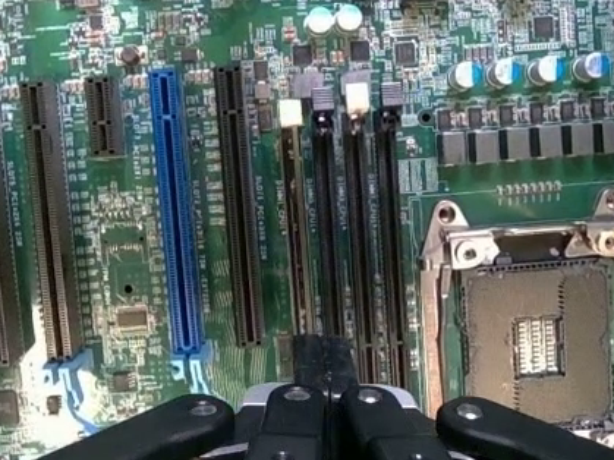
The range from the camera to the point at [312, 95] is 17 centimetres.
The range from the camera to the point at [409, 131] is 19 centimetres.
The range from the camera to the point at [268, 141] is 19 centimetres.
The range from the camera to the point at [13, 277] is 19 centimetres.
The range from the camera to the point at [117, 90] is 18 centimetres.
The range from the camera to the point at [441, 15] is 19 centimetres.
